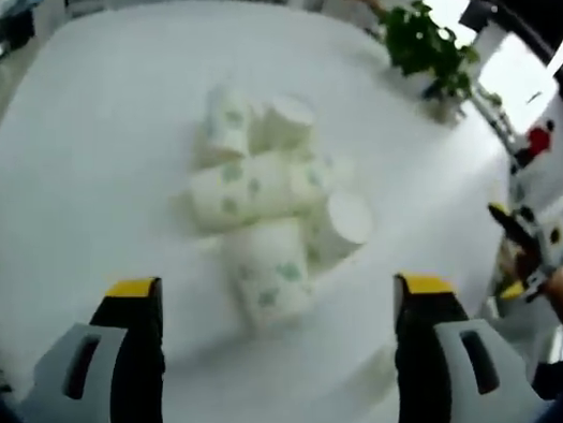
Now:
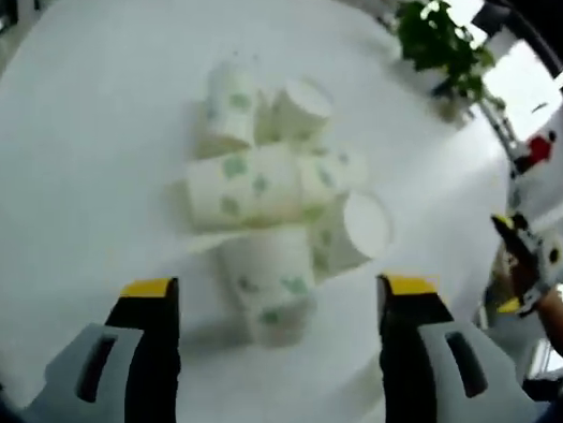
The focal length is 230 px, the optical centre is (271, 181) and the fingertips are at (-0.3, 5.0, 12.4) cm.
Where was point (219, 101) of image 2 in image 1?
[216, 119]
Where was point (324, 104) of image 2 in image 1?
[307, 113]
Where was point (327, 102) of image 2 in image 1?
[310, 111]
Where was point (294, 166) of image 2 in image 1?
[284, 171]
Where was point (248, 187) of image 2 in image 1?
[244, 190]
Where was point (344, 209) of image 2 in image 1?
[328, 203]
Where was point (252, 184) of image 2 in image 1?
[247, 187]
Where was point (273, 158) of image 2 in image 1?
[266, 165]
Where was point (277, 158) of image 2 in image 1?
[268, 165]
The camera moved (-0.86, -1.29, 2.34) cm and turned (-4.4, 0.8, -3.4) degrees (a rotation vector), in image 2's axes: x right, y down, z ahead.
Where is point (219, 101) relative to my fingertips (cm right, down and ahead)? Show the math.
Same point in image 1: (216, 119)
Lens distortion: small
Corrected for the turn = (216, 119) rotated by (4.4, -0.8, 3.4) degrees = (216, 96)
Shift in y = 96 - 101 = -5 px, too small to triangulate
Estimated depth ≈ 19.6 cm
Right of the camera ≈ -4.8 cm
Down from the camera ≈ -7.2 cm
From the fingertips = (right, down, depth) - fingertips = (-4.8, -7.2, 19.6) - (-0.3, 5.0, 12.4) = (-4.5, -12.2, 7.2) cm
Would closing now pinch that exact spot? no
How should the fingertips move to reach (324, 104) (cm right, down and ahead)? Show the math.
Same point in image 1: (307, 113)
Lens distortion: too large to triangulate
Estimated depth ≈ 19.9 cm
Right of the camera ≈ 4.9 cm
Down from the camera ≈ -7.0 cm
From the fingertips = (right, down, depth) - fingertips = (4.9, -7.0, 19.9) - (-0.3, 5.0, 12.4) = (5.2, -12.0, 7.5) cm
Would closing now pinch that exact spot? no
